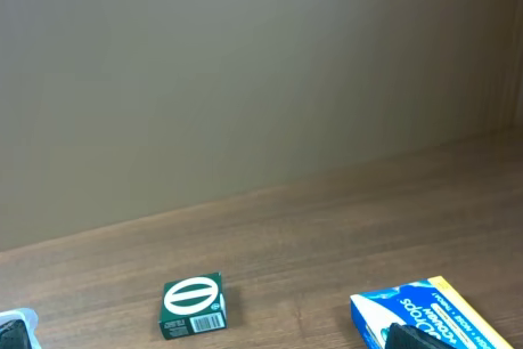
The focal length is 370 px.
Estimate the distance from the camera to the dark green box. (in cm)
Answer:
roughly 37.3 centimetres
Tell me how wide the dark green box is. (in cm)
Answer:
roughly 6.5 centimetres
